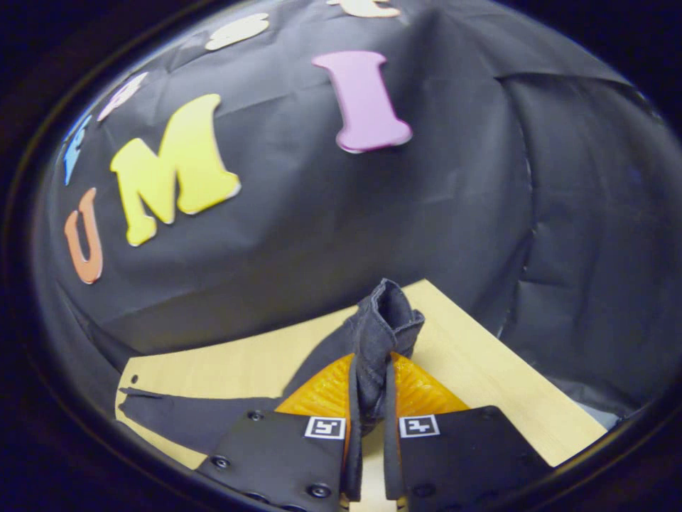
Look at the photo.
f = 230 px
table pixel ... column 489, row 377
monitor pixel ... not in this picture
